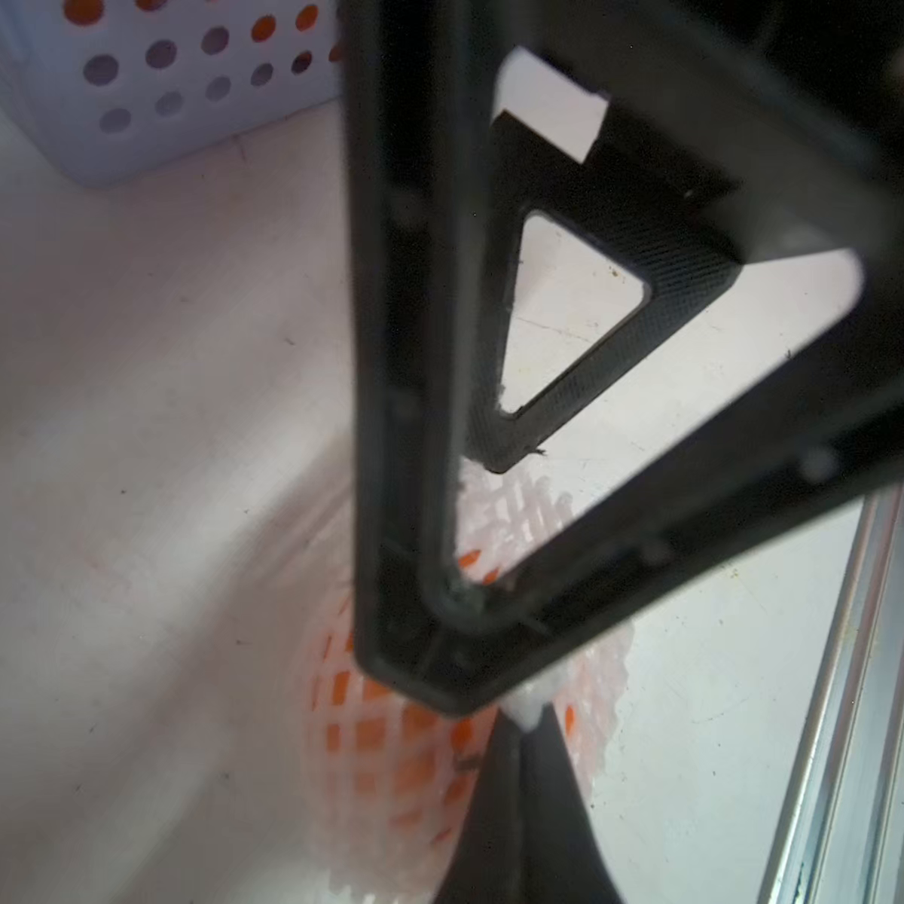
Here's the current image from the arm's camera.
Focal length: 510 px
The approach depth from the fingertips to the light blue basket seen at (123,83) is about 0.09 metres.
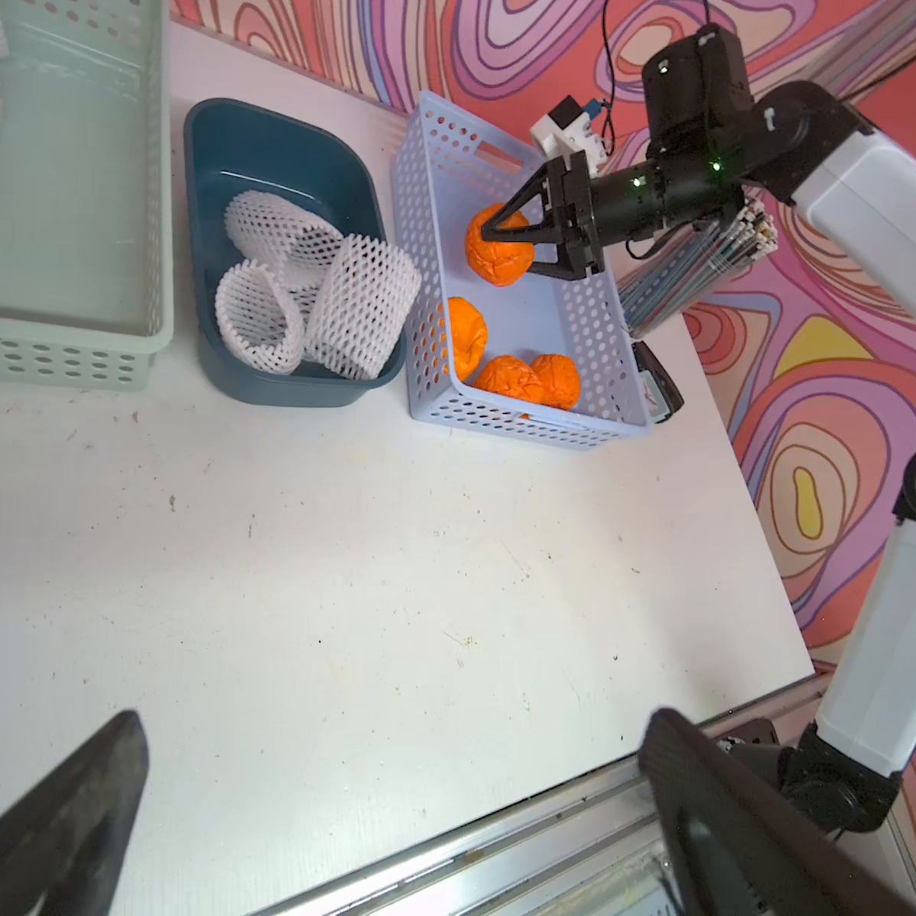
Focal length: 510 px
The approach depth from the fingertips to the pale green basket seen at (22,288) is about 0.30 metres.
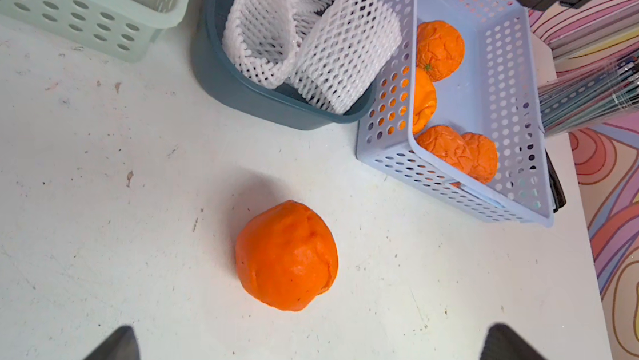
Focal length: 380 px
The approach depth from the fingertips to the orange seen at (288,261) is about 0.13 metres.
